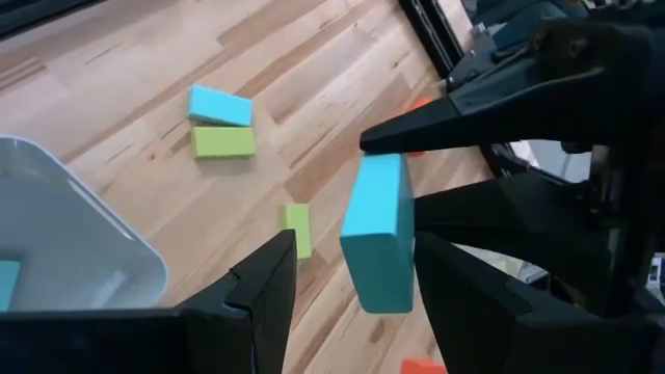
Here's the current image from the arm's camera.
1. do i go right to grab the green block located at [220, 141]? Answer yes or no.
no
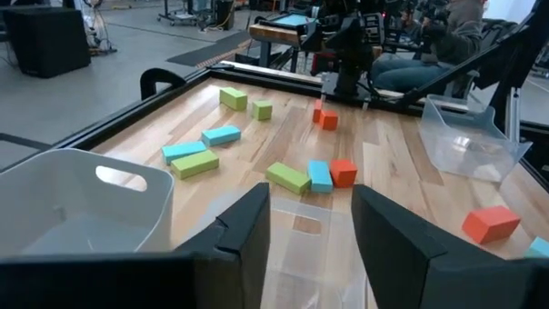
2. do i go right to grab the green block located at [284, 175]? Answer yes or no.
no
